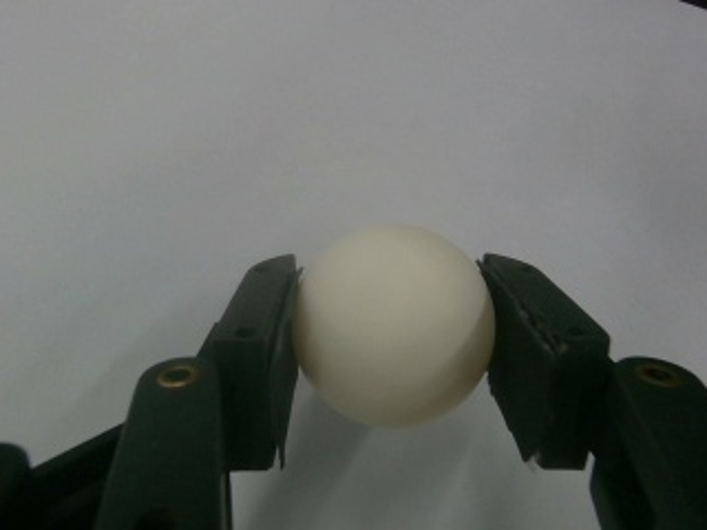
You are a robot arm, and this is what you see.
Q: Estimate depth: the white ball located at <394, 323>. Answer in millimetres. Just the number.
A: 69
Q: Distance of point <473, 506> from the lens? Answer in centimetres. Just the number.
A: 11.6
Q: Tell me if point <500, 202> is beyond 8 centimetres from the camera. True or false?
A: True.
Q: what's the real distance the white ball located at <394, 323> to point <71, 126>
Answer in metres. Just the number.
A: 0.159
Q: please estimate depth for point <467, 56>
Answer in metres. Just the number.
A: 0.230
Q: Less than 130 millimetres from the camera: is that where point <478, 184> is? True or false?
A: False.
